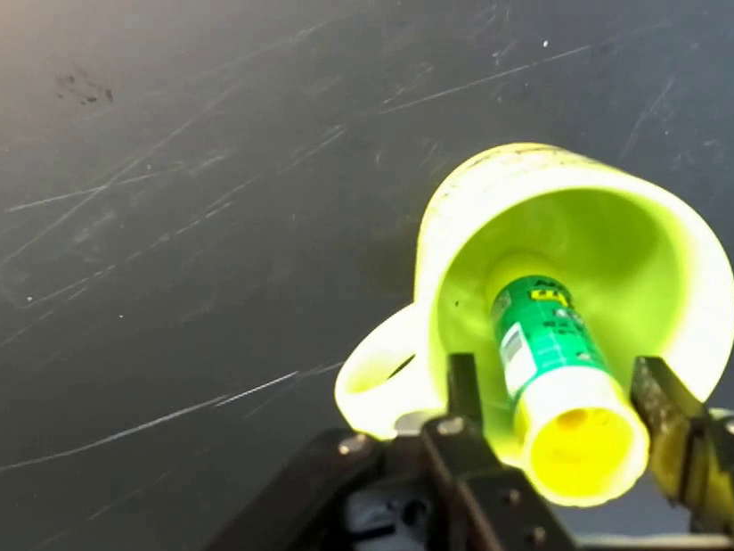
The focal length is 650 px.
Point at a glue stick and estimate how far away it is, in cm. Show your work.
Pixel: (578, 426)
Endpoints: (513, 404), (602, 355)
Size in pixels = √((602 - 513)² + (404 - 355)²) = 102 px
Actual size ≈ 2.7 cm
Depth = focal length · actual size / size in pixels = 650 · 2.7 / 102 = 17.2 cm
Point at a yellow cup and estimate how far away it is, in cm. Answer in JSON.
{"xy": [618, 224], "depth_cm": 24.3}
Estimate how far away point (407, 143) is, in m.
0.247
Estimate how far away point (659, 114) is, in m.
0.247
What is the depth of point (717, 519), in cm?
11.3
